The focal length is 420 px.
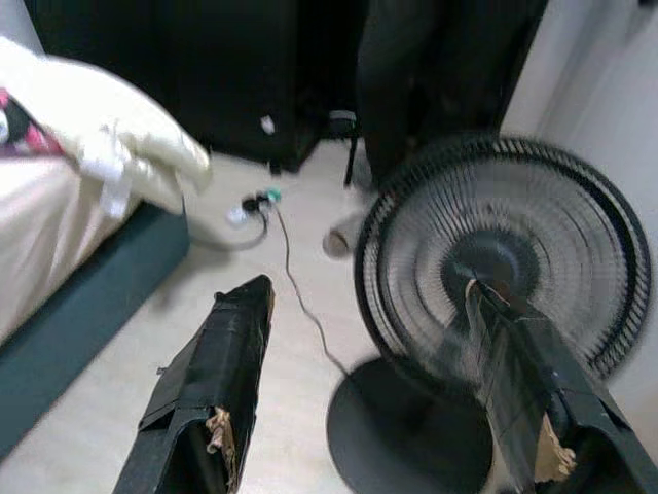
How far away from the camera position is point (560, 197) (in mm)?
468

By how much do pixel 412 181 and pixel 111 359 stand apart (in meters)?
0.76

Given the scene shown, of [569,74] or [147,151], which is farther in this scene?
[569,74]

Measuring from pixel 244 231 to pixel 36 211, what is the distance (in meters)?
0.61

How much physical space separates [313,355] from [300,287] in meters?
0.20

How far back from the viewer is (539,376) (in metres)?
0.07

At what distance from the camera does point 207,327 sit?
0.08 m

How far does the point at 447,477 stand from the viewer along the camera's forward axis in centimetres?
77.6

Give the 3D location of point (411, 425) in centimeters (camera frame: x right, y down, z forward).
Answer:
(16.5, 36.6, 82.7)

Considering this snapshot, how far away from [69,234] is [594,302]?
2.549ft

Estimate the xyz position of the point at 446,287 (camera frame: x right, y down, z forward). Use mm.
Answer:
(150, 59, 531)

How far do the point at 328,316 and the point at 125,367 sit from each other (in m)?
0.46

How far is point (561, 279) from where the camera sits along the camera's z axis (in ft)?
1.58

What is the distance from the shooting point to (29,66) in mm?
634

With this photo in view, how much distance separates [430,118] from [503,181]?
1.920 feet

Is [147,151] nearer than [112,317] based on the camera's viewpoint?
Yes

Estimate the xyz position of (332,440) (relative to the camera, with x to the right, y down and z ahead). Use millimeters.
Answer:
(7, 388, 807)

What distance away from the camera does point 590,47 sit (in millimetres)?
1044

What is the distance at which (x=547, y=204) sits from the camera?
47.6cm

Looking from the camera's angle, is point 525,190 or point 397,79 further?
point 397,79

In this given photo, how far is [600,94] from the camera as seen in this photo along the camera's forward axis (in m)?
0.90

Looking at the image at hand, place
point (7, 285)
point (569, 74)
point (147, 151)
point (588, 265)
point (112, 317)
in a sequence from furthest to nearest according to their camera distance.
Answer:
point (569, 74) > point (112, 317) > point (147, 151) > point (7, 285) > point (588, 265)

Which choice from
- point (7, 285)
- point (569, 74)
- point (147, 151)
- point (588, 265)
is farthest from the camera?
point (569, 74)
